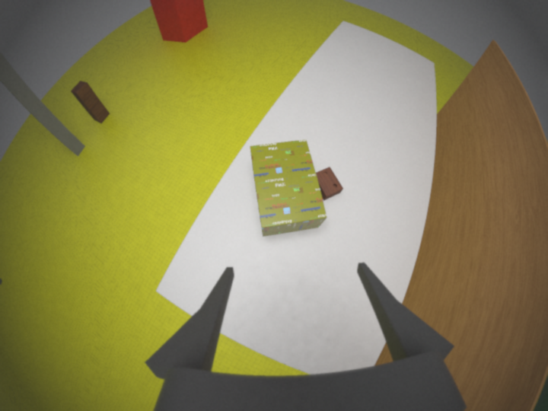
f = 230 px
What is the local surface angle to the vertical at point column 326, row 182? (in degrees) 90°
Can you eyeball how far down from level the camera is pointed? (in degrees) 70°
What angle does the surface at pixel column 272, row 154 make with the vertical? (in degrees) 90°
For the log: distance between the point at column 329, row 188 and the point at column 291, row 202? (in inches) 4.9 inches
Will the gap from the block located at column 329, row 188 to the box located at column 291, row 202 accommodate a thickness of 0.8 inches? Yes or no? No
